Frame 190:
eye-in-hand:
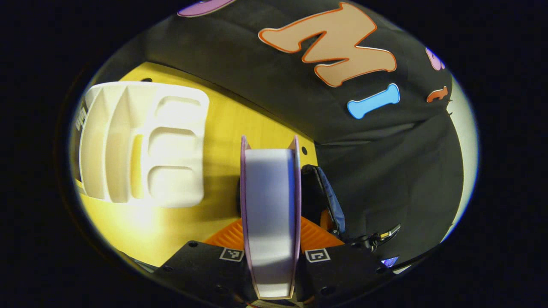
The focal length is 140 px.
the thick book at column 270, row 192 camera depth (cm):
8.1
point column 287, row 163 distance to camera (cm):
8.7
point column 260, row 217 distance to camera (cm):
7.7
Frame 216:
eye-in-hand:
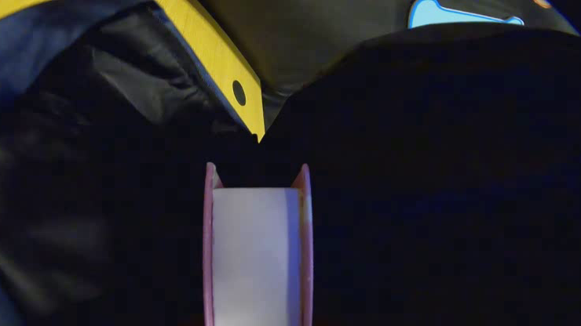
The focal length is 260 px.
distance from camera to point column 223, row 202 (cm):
7.8
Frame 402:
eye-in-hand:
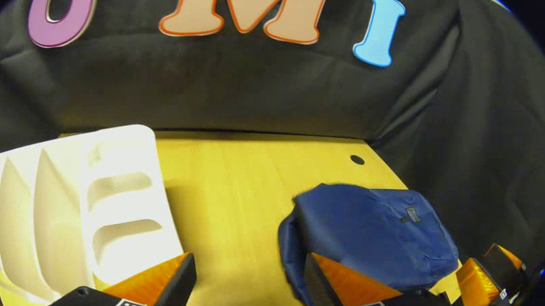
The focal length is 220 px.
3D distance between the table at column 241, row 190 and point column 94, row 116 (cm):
47.0
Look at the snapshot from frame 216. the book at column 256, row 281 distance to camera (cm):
6.7
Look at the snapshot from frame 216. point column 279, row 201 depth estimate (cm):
8.1
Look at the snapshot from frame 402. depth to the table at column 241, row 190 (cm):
46.1
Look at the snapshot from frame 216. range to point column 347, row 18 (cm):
35.3
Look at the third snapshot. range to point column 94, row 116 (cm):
43.4
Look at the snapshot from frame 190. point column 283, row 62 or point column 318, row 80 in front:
point column 283, row 62
